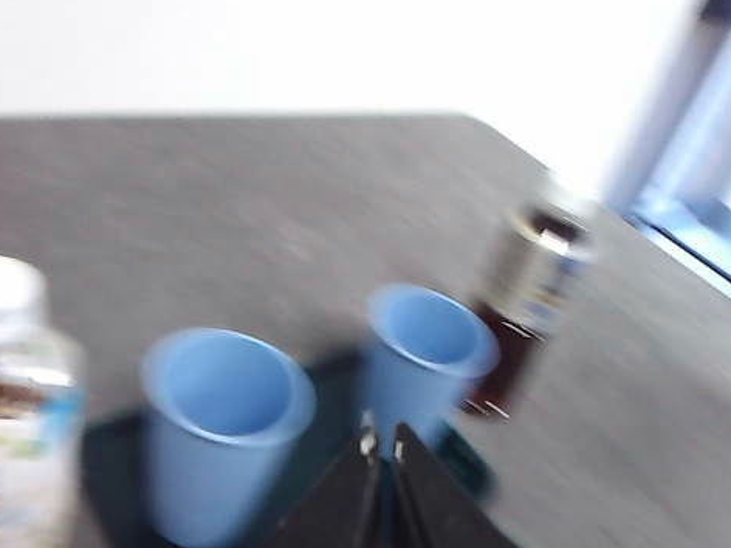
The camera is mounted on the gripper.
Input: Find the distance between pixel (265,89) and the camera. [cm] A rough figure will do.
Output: About 94 centimetres.
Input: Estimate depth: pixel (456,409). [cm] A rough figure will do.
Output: About 59 centimetres.
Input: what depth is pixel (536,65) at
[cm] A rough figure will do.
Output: About 129 centimetres.
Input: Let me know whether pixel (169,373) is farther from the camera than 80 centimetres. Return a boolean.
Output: False
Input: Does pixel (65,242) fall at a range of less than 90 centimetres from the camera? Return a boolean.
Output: True
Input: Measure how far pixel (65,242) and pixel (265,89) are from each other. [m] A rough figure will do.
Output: About 0.41 metres.
